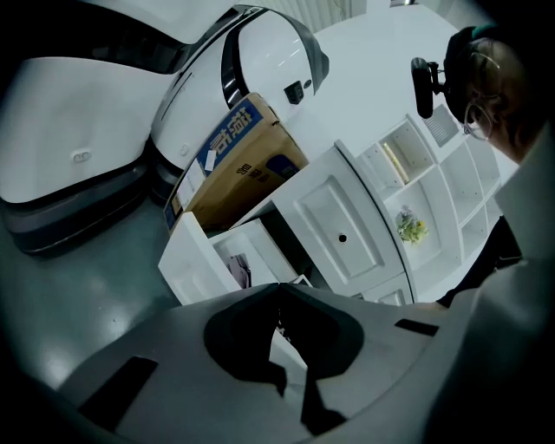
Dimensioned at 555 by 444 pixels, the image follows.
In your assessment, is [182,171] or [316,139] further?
[316,139]

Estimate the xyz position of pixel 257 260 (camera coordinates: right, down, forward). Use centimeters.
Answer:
(-7.9, 15.3, 48.0)

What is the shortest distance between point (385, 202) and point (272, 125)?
65.4 centimetres

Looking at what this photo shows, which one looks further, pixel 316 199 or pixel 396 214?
pixel 396 214

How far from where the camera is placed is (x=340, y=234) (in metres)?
0.328

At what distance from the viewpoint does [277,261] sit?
485mm

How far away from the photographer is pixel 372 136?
2.295 ft

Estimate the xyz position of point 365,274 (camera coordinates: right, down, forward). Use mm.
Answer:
(255, 158, 325)

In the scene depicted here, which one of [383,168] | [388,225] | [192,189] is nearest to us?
[388,225]

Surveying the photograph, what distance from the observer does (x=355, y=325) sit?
0.045 meters

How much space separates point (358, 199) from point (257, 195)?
1.362 ft

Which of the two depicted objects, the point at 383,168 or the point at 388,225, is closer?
the point at 388,225

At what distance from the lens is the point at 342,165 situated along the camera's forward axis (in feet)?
0.954

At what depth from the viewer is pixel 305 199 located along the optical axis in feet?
1.129

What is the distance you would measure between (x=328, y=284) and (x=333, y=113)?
108.0 centimetres

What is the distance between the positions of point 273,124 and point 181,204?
45.1 centimetres

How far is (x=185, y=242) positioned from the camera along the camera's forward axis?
0.154 m

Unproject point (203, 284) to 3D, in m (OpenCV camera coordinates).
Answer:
(-0.106, 0.091, 0.161)

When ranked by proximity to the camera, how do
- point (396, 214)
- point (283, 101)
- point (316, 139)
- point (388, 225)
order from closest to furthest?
point (388, 225) → point (283, 101) → point (396, 214) → point (316, 139)

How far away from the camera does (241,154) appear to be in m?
0.320

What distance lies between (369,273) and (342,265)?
0.086m

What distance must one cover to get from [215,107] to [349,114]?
882mm

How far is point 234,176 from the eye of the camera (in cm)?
39.1
